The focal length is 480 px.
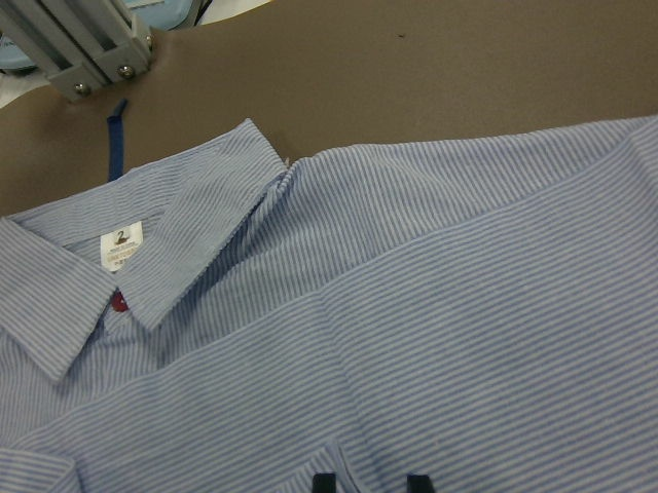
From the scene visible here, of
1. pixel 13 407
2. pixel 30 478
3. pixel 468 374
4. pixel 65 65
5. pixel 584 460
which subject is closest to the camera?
pixel 584 460

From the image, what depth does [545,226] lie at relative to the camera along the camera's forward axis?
19.3 centimetres

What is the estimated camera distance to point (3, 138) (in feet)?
1.09

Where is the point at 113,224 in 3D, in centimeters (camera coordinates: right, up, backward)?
(-11.9, 1.1, -26.1)

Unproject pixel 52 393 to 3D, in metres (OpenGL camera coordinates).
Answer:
(-0.130, -0.070, -0.223)

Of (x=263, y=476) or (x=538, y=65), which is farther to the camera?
(x=538, y=65)

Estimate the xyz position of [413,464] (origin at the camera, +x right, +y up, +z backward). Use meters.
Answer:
(0.029, -0.076, -0.165)

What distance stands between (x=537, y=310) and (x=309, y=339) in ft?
0.29

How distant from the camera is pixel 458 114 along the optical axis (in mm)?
238

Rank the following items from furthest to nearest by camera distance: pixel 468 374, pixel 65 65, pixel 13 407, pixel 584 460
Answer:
1. pixel 65 65
2. pixel 13 407
3. pixel 468 374
4. pixel 584 460

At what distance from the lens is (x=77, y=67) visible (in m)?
0.30

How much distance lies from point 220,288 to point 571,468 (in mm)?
153

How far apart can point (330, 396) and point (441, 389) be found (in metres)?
0.04

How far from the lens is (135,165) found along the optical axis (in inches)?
11.19

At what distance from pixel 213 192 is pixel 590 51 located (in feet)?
0.65

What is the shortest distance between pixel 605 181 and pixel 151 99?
0.861 feet

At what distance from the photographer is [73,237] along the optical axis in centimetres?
26.4

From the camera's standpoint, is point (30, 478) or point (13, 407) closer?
point (30, 478)

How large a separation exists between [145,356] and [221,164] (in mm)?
102

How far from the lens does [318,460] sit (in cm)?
17.0

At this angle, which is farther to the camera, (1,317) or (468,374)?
(1,317)

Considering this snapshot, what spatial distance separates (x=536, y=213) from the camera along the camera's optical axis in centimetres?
19.7

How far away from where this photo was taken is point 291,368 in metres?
0.19
